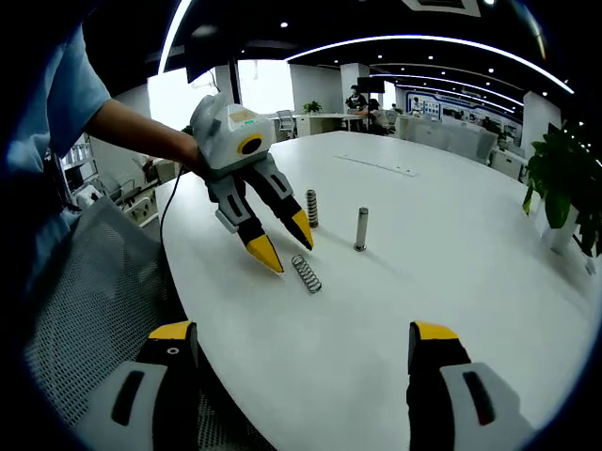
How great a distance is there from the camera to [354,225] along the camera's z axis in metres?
0.30

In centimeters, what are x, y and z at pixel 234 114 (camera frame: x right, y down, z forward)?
(-6.6, -11.2, 15.5)

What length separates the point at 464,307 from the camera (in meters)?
0.16

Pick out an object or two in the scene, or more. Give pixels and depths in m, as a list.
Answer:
- fitted pin [311,208]: 0.290 m

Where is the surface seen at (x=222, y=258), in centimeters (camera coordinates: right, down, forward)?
(-11.6, 3.6, 26.2)

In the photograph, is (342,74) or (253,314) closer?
(253,314)

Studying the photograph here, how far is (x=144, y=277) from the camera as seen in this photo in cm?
20.8

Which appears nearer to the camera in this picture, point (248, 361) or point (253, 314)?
point (248, 361)

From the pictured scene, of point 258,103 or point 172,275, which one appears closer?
point 172,275

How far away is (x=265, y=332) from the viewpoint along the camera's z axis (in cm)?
17.1

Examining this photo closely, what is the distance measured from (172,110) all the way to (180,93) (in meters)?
0.42

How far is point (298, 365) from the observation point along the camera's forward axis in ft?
0.46

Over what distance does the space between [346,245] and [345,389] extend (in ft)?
0.60

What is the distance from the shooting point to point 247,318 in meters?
0.18

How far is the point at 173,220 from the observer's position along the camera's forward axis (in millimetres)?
374

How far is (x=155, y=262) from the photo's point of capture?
25.6 cm

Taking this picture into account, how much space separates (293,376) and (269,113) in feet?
17.64

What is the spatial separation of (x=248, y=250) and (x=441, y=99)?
7.53 m
